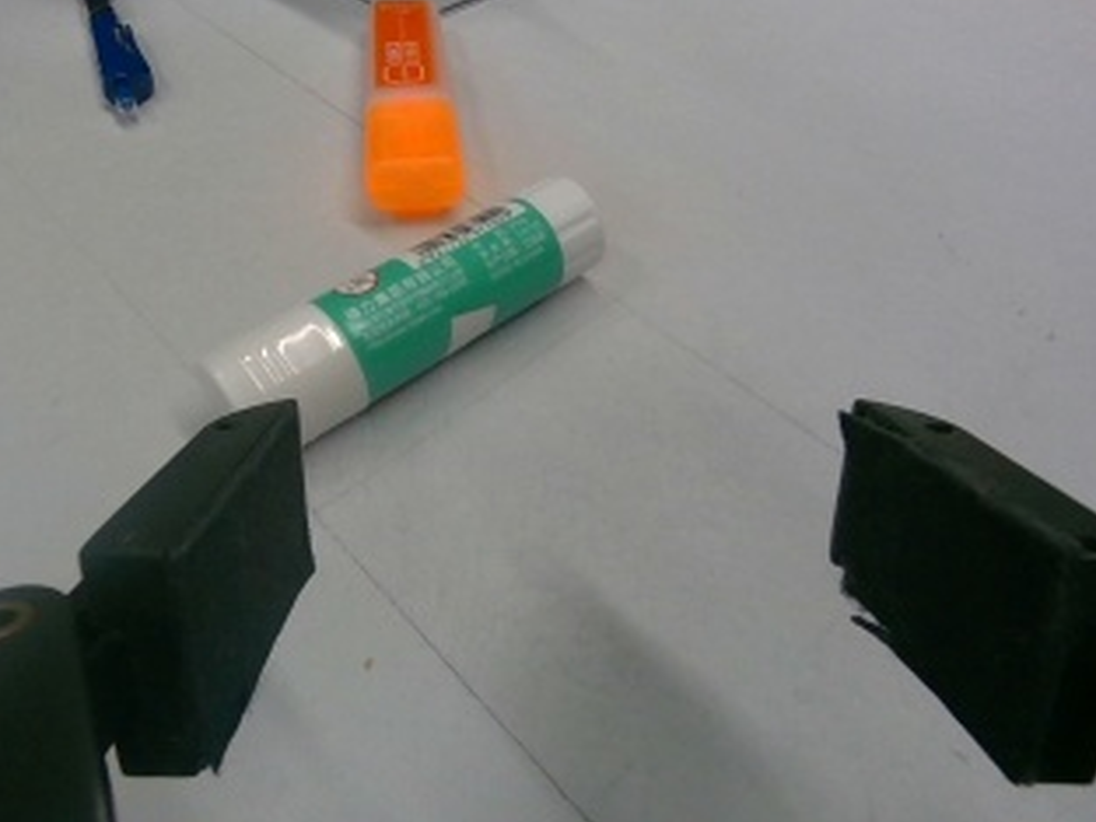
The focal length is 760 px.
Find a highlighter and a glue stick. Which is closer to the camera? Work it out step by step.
Highlighter: at (407, 117), depth: about 21.3 cm
Glue stick: at (407, 302), depth: about 16.0 cm
Comparison: 16.0 < 21.3
Closer to the camera: glue stick
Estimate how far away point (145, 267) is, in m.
0.200
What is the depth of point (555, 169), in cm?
23.0
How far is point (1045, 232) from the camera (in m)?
0.215
